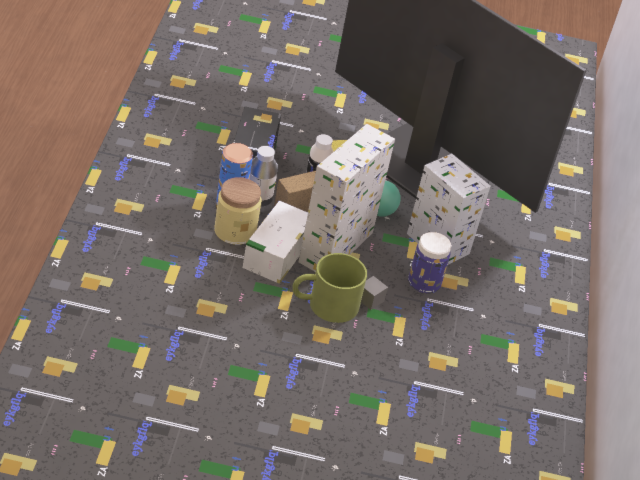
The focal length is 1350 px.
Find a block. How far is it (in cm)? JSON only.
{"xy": [373, 293], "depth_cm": 230.5}
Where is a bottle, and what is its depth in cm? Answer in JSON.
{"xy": [264, 173], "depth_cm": 242.6}
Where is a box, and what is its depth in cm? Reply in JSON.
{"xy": [449, 204], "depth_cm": 235.7}
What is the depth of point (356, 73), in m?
2.65
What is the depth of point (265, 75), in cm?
277.6
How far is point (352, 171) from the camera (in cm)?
223.8
